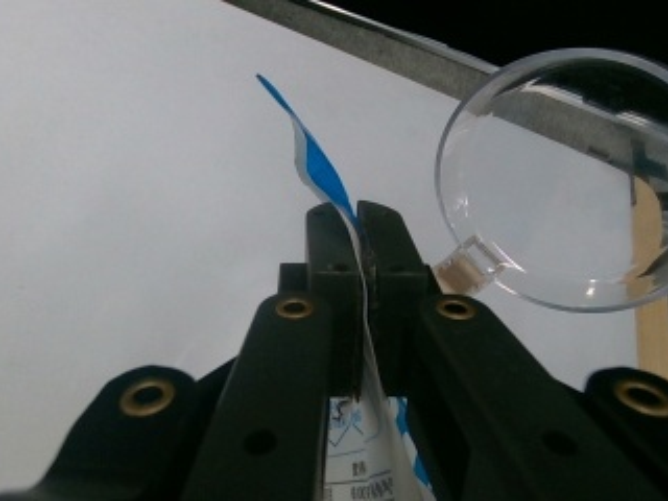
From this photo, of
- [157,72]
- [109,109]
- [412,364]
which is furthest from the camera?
[157,72]

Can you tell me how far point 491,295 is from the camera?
11.48 inches

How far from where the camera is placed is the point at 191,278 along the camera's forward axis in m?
0.250

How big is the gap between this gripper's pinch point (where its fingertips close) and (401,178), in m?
0.217

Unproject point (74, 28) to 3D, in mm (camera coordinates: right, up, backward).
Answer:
(-185, 158, -315)

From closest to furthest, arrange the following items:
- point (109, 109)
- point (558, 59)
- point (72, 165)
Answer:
1. point (558, 59)
2. point (72, 165)
3. point (109, 109)

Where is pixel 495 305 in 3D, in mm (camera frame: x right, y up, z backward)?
(102, -35, -289)

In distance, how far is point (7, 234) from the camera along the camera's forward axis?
0.237 m

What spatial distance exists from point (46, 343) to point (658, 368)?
36.0 cm

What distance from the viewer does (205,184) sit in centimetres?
28.1

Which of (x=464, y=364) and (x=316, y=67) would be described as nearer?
(x=464, y=364)

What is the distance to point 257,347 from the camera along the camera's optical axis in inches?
2.70

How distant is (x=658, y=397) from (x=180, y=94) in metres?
0.315

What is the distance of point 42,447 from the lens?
0.648ft

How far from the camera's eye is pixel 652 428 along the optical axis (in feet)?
0.194

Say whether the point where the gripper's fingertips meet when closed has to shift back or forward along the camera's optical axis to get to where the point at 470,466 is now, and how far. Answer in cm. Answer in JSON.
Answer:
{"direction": "back", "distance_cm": 5.1}

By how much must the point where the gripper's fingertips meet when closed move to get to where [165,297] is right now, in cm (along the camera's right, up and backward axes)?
(-9.7, -2.4, -13.0)

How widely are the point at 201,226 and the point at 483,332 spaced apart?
0.220m

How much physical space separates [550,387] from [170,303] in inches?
8.45

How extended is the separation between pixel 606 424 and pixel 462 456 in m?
0.020

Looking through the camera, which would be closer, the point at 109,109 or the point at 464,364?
the point at 464,364

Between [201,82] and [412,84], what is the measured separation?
0.539 ft

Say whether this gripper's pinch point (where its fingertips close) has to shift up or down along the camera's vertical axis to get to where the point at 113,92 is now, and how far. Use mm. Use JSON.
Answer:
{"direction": "up", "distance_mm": 107}

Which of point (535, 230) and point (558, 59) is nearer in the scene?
point (558, 59)

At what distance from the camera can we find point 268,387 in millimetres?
61

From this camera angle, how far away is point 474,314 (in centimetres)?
7.9

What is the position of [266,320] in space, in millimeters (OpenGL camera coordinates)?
(-11, -12, -75)
